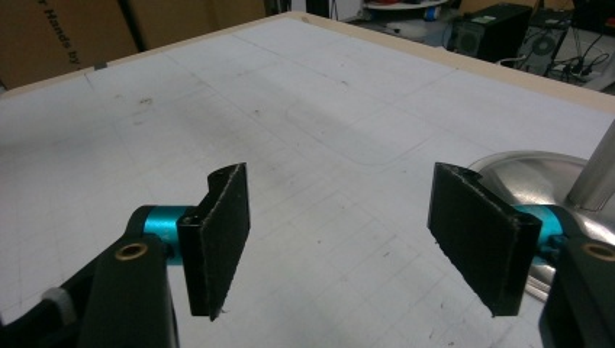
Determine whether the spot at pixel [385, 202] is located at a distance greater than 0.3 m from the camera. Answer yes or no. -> no
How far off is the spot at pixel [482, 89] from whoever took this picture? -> ~0.357 m
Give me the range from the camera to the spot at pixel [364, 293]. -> ~0.184 m
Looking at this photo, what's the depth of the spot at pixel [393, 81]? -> ~0.387 m
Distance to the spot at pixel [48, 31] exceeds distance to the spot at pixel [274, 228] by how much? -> ~1.019 m
